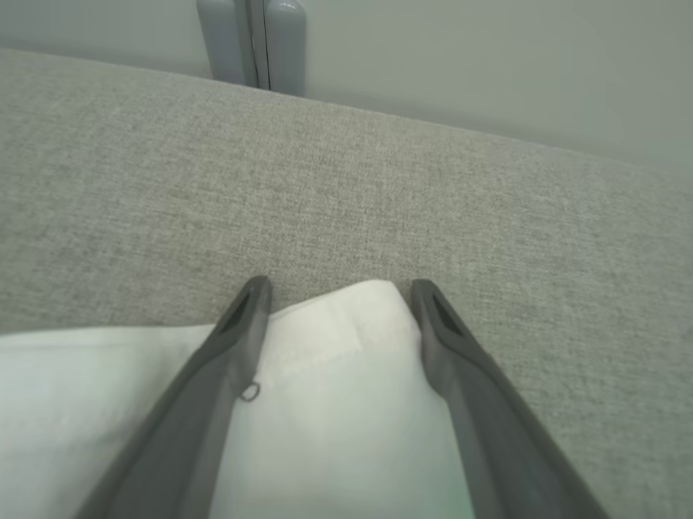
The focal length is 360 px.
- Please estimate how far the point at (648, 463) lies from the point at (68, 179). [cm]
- My estimate is 19.7 cm.
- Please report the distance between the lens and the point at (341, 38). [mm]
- I'd say 369 mm.
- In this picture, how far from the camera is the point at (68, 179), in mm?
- It's about 112 mm away.
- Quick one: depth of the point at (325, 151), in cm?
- Roughly 13.7 cm.
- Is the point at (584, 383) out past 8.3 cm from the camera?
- Yes
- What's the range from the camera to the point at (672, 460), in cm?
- Around 10.2 cm.
